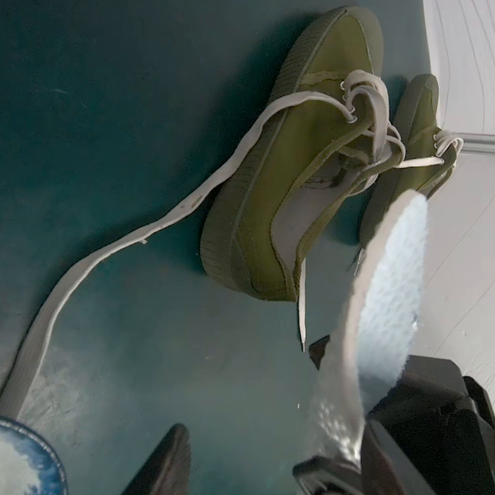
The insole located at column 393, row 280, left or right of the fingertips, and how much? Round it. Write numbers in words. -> four centimetres right
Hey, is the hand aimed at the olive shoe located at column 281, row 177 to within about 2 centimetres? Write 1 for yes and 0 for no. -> 0
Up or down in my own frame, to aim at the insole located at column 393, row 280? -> up
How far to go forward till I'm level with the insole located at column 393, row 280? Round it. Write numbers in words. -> three centimetres
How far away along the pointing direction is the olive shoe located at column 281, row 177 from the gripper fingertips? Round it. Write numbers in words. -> fifteen centimetres
